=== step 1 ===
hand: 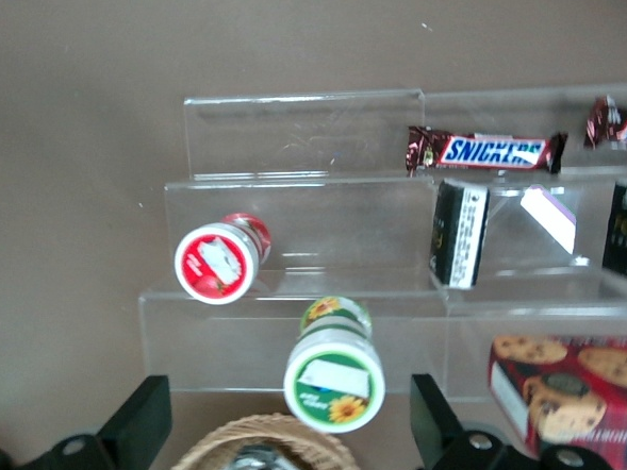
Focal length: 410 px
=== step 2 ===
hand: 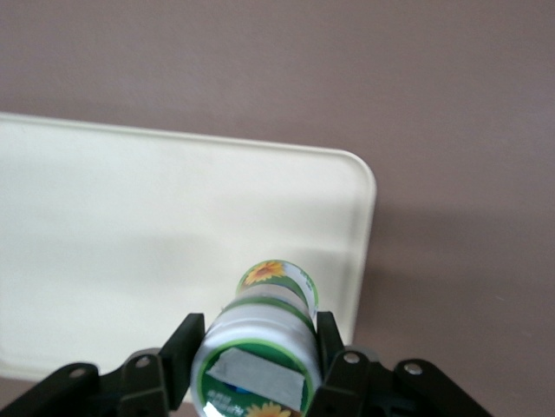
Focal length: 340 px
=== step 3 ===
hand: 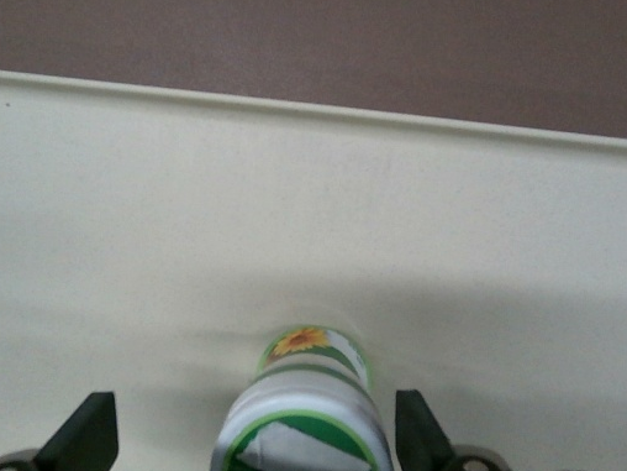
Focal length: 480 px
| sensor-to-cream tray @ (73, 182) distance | 0.22 m |
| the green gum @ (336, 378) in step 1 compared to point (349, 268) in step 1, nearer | the green gum @ (336, 378) in step 1 |
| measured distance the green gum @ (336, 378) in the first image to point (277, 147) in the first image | 0.27 m |
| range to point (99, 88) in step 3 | 0.22 m |
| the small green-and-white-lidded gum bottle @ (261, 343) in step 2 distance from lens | 0.13 m |
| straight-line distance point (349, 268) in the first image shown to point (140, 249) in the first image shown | 0.23 m |
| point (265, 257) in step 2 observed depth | 0.32 m |
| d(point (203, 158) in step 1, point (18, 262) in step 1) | 0.25 m |
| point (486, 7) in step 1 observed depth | 0.39 m |
